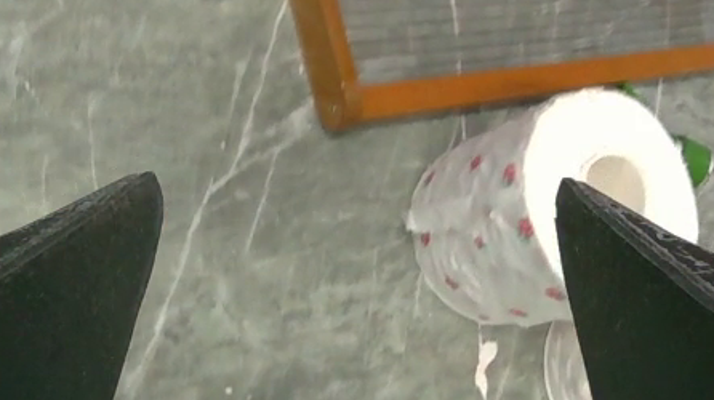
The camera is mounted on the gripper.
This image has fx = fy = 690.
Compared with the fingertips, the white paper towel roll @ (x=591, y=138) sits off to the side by 11 centimetres to the right.
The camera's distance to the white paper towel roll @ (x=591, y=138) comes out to 34 centimetres.
